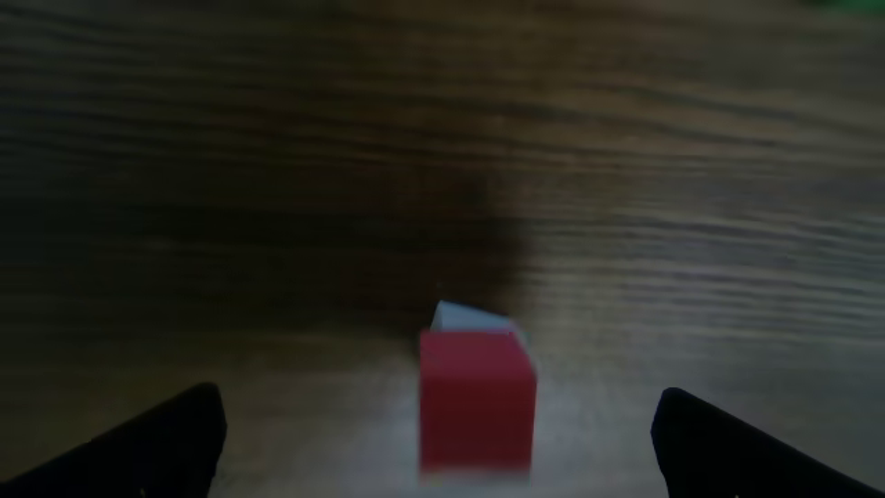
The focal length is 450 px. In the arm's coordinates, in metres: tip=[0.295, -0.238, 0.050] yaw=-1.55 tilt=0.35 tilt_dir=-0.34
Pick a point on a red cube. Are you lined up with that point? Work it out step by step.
Red cube: pixel (477, 372)
Where the gripper would land: (433, 416)
Offset right in the picture: about 0.009 m
Offset up in the picture: about 0.010 m
Picture right, in the arm's axes = (cos(yaw), sin(yaw)) = (cos(-1.55), sin(-1.55)) = (0.021, -1.000)
Picture up, in the arm's axes = (-sin(yaw), cos(yaw)) = (1.000, 0.021)
Move = offset right * picture right + offset up * picture up = 0.009 * (0.021, -1.000) + 0.010 * (1.000, 0.021) = (0.010, -0.009) m
Goal = tip + move = (0.295, -0.238) + (0.010, -0.009) = (0.305, -0.247) m
Length of the move = sqrt(0.010^2 + (-0.009)^2) = 0.013 m
Lined up (within 0.02 m)? 0.013 < 0.02, so yes
